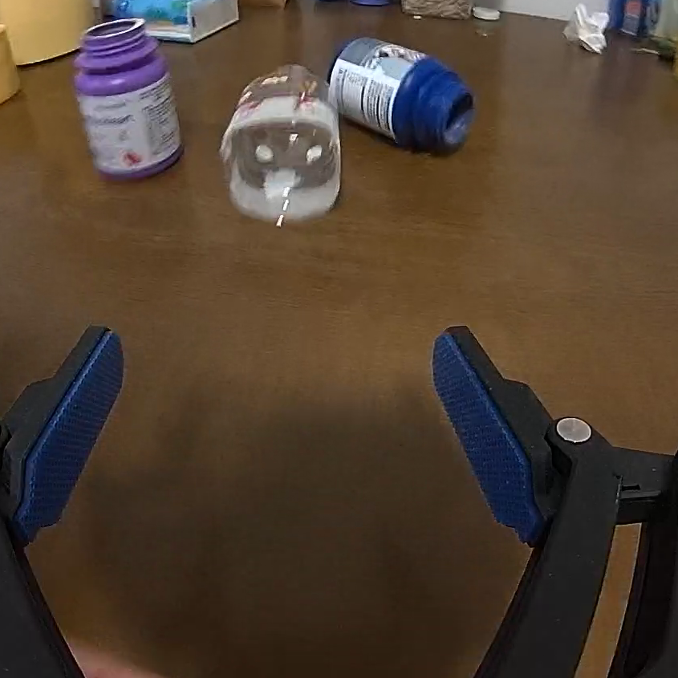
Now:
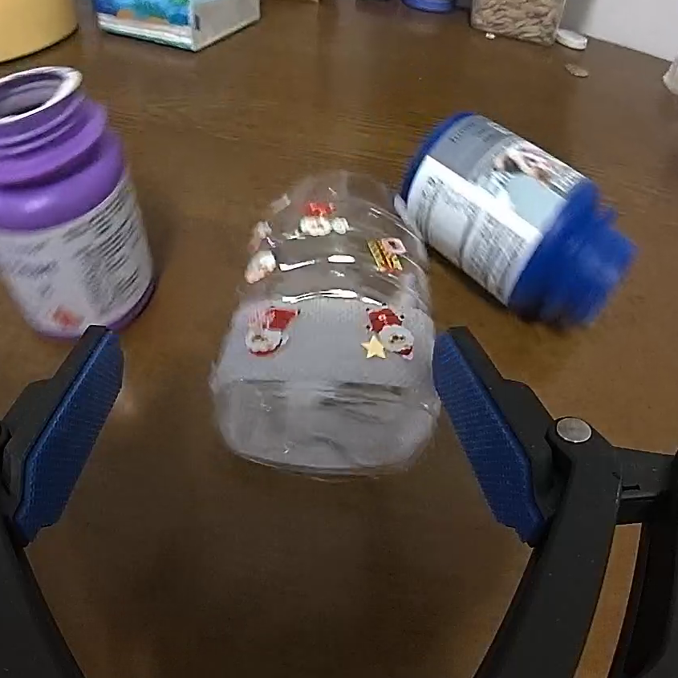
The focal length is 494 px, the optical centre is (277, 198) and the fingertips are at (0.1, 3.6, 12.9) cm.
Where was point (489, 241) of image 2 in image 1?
[374, 96]
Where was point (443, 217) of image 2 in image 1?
[349, 91]
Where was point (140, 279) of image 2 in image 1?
[174, 140]
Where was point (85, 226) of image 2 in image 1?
[148, 93]
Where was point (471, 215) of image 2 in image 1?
[363, 84]
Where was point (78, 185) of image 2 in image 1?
[143, 72]
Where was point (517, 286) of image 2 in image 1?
[394, 120]
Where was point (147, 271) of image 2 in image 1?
[177, 138]
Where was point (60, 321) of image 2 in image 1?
[128, 161]
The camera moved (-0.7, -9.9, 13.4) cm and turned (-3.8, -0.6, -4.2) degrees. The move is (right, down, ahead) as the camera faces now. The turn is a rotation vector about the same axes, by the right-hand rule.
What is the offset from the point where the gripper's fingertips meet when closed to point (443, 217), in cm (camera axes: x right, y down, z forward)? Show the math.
In image 1: (349, 91)
Lens distortion: small
With the camera's turn undone = (349, 91) rotated by (3.8, 0.6, 4.2) degrees = (365, 62)
Disparity in y = 62 − 217 = -155 px
Pixels from centre = 62 − 198 = -136 px
Depth = (focal length × move down − pixels from centre × move ahead) / disparity = (494 × (-9.9) − (-136) × 13.4) / (-155) = (-4890.6 − (-1822.4)) / (-155) = -3068.2 / (-155) = 19.8 cm
Right of the camera ≈ 6.9 cm
Down from the camera ≈ 0.8 cm
From the fingertips = (right, down, depth) − fingertips = (6.9, 0.8, 19.8) − (0.1, 3.6, 12.9) = (6.8, -2.8, 6.9) cm
Between the fingers? no
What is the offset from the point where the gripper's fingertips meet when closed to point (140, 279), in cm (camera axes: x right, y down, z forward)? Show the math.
In image 1: (174, 140)
Lens distortion: small
With the camera's turn undone = (174, 140) rotated by (3.8, 0.6, 4.2) degrees = (184, 99)
Disparity in y = 99 − 279 = -180 px
Pixels from centre = 99 − 198 = -99 px
Depth = (focal length × move down − pixels from centre × move ahead) / disparity = (494 × (-9.9) − (-99) × 13.4) / (-180) = (-4890.6 − (-1326.6)) / (-180) = -3564 / (-180) = 19.8 cm
Right of the camera ≈ -5.7 cm
Down from the camera ≈ 3.4 cm
From the fingertips = (right, down, depth) − fingertips = (-5.7, 3.4, 19.8) − (0.1, 3.6, 12.9) = (-5.8, -0.2, 6.9) cm
Between the fingers? no
